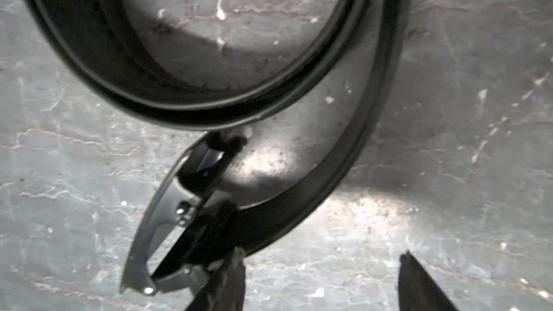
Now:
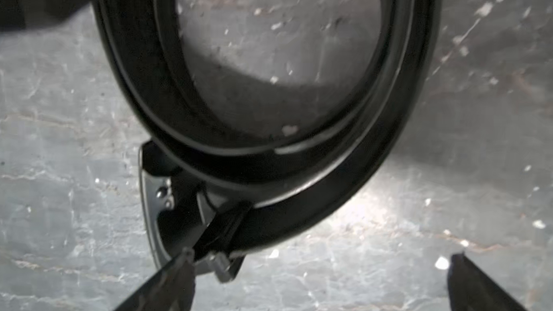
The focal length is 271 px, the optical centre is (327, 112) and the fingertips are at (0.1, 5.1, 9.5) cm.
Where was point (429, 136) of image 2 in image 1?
[512, 171]
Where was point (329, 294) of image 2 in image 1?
out of view
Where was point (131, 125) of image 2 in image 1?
[162, 144]
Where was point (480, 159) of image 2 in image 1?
out of view
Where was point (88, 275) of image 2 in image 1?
[113, 302]
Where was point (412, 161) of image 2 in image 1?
[488, 199]
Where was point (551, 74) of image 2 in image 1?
out of view
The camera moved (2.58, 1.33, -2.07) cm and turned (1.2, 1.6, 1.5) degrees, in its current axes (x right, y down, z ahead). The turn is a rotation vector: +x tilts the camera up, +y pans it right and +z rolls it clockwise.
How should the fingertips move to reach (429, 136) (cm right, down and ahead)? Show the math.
In image 1: (512, 171)
Lens distortion: small
Corrected for the turn = (512, 171) rotated by (-1.2, -1.6, -1.5) degrees = (503, 171)
Disparity in x = 503 - 429 = 74 px
Pixels from centre = 503 - 327 = 176 px
Depth = (focal length · move right - pixels from centre · move ahead) / disparity = (271 · 2.58 - 176 · (-2.07)) / 74 = (699.18 - (-364.32)) / 74 = 1063.5 / 74 = 14.4 cm
Right of the camera = (x - centre x) · depth / focal length = (429 - 327) · 14.4 / 271 = 5.4 cm
Down from the camera = (y - centre y) · depth / focal length = (136 - 112) · 14.4 / 271 = 1.3 cm
From the fingertips = (right, down, depth) - fingertips = (5.4, 1.3, 14.4) - (0.1, 5.1, 9.5) = (5.3, -3.8, 4.9) cm
Would the fingertips close on that exact spot? no
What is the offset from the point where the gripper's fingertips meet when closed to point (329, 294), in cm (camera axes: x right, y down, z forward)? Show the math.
In image 1: out of view, so can't triangulate
Estimated depth ≈ 16.4 cm
Right of the camera ≈ 0.2 cm
Down from the camera ≈ 10.3 cm
From the fingertips = (right, down, depth) - fingertips = (0.2, 10.3, 16.4) - (0.1, 5.1, 9.5) = (0.1, 5.2, 6.9) cm
Would the fingertips close on that exact spot? no
